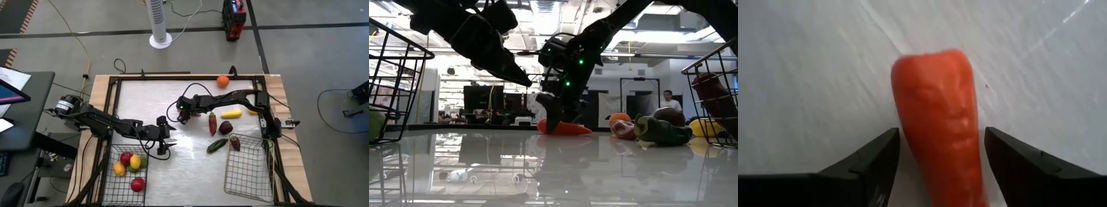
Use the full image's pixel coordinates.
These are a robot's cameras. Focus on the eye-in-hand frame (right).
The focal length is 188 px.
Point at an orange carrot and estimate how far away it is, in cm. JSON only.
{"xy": [939, 132], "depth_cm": 8.7}
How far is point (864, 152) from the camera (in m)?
0.07
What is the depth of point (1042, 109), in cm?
11.7
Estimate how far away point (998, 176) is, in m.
0.09
